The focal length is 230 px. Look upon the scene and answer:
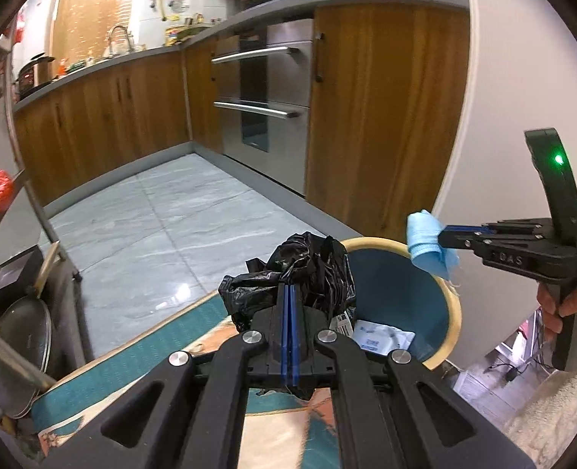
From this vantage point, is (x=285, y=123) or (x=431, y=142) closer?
(x=431, y=142)

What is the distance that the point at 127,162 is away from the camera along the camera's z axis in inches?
45.86

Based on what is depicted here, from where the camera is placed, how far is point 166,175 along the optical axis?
121.1 centimetres

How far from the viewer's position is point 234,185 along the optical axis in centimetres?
110.2

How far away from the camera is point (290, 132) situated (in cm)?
71.1

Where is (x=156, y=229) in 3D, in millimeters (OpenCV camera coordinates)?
(-531, -21, 832)

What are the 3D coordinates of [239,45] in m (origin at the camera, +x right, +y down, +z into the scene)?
(-0.189, -0.737, 0.673)

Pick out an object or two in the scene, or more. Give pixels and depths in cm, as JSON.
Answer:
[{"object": "mask", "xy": [428, 244], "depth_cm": 20.5}, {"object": "round bin", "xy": [451, 301], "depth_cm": 29.7}, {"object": "steel oven", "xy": [267, 100], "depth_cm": 72.0}, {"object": "crumpled black plastic bag", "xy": [301, 271], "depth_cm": 12.6}]

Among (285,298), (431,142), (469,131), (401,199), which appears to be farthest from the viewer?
(401,199)

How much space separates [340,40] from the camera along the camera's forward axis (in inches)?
16.59

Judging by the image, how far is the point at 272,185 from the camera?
0.933 metres

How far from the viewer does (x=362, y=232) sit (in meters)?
0.670

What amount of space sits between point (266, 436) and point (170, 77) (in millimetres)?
1642

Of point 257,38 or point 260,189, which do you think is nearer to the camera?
point 257,38

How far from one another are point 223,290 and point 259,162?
864 mm

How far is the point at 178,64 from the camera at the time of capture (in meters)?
1.042

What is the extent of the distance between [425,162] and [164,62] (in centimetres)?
147.4

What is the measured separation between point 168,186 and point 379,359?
1.270m
